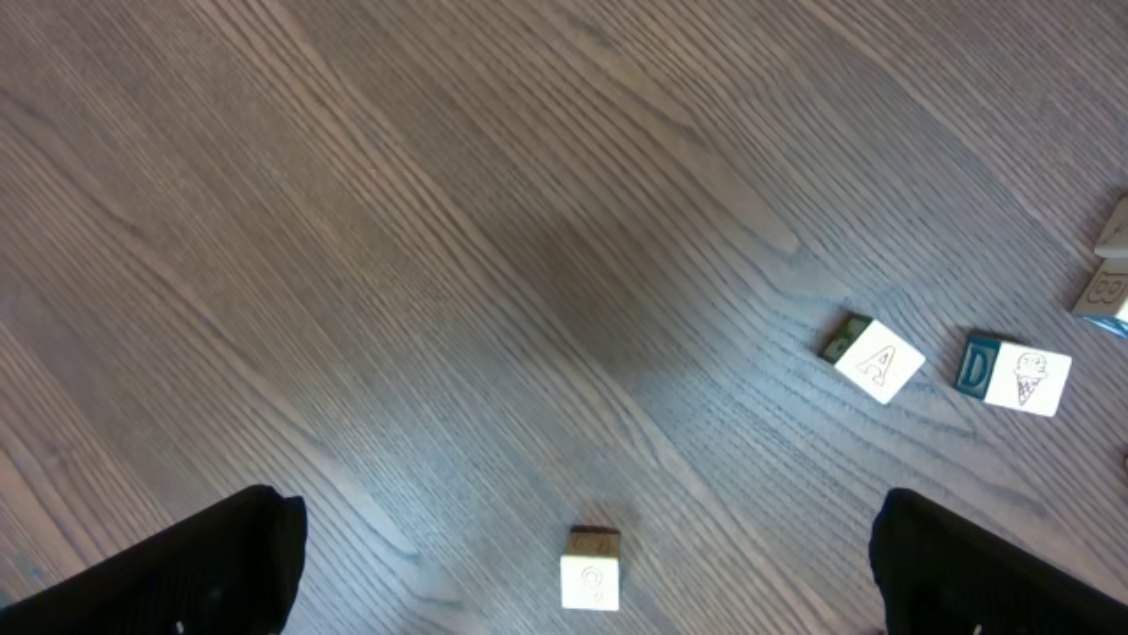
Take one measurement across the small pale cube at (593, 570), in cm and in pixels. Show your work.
Actual span ≈ 3.0 cm
Endpoints: (561, 569), (617, 571)
Span in the image = √((617 - 561)² + (571 - 569)²) = 56 px
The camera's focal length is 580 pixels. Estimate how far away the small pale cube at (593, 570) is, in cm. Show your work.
Distance from the camera = focal length × actual span / span in the image = 580 × 3.0 / 56 = 31.1 cm
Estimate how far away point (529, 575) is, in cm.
34.1
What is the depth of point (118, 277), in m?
0.365
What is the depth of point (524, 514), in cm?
33.8
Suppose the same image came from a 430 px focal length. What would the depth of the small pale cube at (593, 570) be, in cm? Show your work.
Distance from the camera = focal length × actual span / span in the image = 430 × 3.0 / 56 = 23.0 cm
